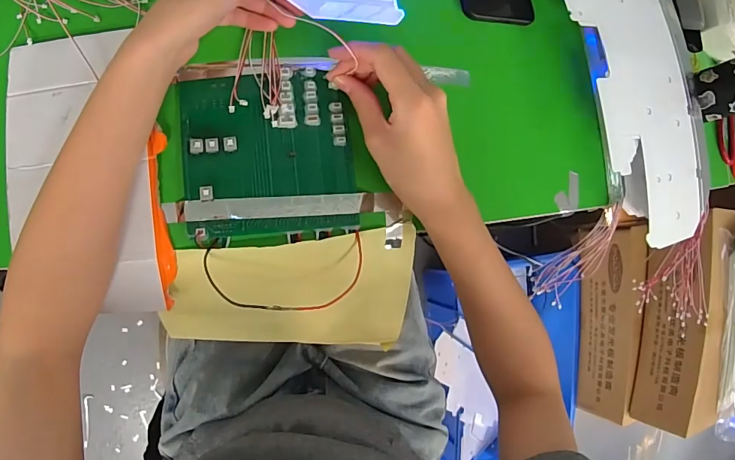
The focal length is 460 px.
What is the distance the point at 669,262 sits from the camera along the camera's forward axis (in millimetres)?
451

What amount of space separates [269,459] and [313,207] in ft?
0.714

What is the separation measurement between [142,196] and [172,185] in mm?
22

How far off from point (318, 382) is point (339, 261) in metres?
0.190

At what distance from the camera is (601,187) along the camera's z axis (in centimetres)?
40.7

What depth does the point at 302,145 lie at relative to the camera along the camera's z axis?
317 mm

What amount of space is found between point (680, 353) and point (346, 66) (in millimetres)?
914

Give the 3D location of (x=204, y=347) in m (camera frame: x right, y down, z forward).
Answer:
(-0.166, 0.124, 0.451)

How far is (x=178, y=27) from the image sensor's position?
0.229 metres

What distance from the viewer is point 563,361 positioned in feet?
3.606

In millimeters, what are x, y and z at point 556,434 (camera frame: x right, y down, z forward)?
(161, 167, 333)

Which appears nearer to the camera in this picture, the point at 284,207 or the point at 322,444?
the point at 284,207

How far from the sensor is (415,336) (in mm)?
479

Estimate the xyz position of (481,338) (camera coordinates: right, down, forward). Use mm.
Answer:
(92, 85, 355)

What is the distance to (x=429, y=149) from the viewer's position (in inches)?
11.52

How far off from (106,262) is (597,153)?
1.387 feet

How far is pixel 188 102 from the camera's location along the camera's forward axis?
295mm

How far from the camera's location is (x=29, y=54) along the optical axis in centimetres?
25.9

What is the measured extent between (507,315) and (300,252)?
16.2 cm
